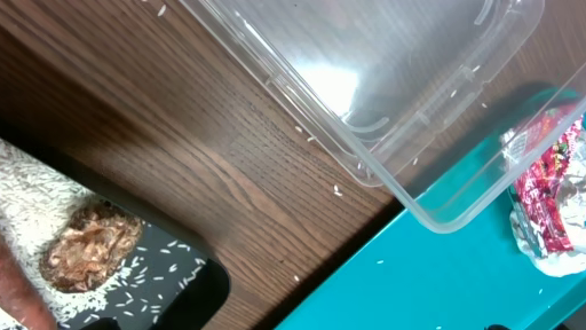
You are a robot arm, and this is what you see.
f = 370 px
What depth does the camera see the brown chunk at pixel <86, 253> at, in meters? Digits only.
0.218
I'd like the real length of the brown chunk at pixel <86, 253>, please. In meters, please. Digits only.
0.064
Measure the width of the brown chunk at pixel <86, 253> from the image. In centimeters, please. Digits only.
3.6
